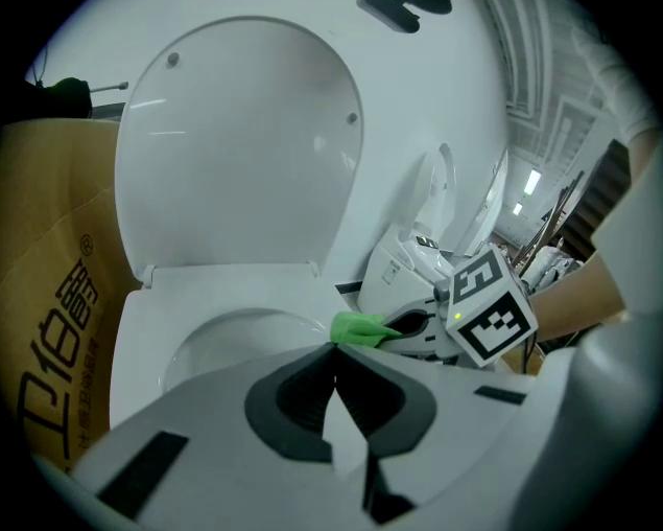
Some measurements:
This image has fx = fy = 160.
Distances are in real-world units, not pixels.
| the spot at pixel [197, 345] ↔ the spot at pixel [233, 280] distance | 14.0 centimetres |
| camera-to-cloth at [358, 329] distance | 19.9 centimetres |
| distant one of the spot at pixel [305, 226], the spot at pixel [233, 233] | The spot at pixel [305, 226] |
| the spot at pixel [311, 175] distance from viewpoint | 22.8 centimetres |
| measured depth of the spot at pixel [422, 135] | 54.6 centimetres |
